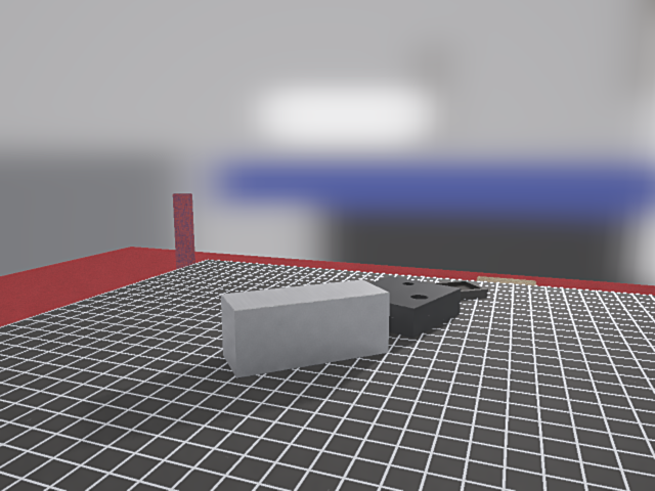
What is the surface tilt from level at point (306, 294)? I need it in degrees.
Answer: Approx. 0°
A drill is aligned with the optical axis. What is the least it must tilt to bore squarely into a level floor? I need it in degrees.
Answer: Approx. 80°
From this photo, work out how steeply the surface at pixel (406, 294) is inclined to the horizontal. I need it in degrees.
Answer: Approx. 1°
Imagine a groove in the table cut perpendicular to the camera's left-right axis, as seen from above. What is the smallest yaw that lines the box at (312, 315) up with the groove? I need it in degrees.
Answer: Approx. 67°
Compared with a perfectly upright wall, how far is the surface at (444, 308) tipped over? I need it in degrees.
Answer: Approx. 0°
